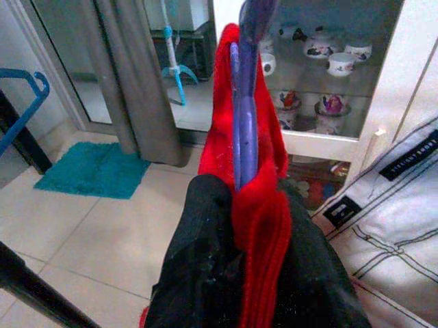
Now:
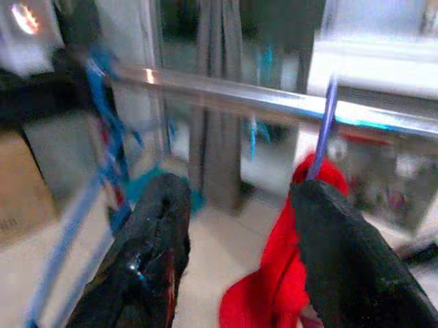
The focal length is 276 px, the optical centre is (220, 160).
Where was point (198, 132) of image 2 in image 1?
[111, 87]
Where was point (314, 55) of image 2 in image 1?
out of view
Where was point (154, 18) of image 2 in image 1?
out of view
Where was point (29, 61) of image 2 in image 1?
out of view
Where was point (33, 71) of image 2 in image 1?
out of view
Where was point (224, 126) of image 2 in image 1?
[137, 72]
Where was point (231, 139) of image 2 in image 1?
[150, 86]
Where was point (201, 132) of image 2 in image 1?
[114, 86]
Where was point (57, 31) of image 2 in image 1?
out of view
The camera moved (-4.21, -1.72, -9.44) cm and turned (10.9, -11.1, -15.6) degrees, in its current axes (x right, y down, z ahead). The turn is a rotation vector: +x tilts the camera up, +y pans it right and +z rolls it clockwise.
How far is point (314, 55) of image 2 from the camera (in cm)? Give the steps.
Same point in image 1: out of view, so can't triangulate
Depth ≈ 54.0 cm
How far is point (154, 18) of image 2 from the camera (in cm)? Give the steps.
Same point in image 1: out of view, so can't triangulate
Depth ≈ 127.8 cm
